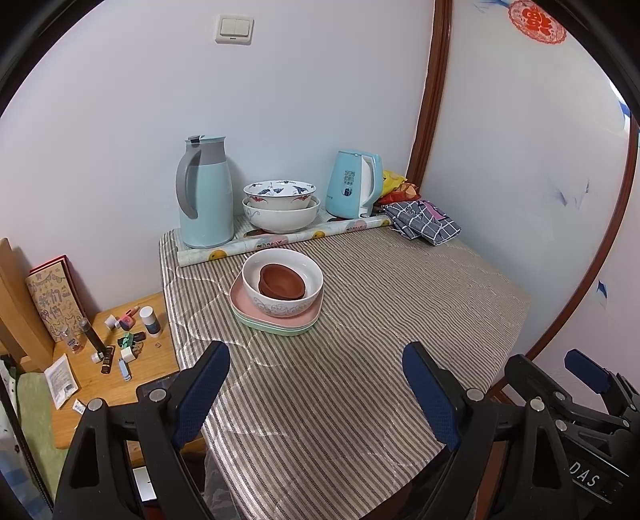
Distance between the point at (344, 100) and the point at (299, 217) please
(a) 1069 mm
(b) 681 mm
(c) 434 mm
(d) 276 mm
(c) 434 mm
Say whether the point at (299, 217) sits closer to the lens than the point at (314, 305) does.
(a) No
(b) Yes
(a) No
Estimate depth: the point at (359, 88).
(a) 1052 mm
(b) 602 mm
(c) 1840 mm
(b) 602 mm
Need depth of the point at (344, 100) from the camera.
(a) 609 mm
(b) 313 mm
(a) 609 mm
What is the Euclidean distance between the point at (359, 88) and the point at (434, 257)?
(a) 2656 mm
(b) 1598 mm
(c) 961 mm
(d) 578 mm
(d) 578 mm
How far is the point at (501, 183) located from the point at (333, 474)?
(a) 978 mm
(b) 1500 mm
(a) 978 mm
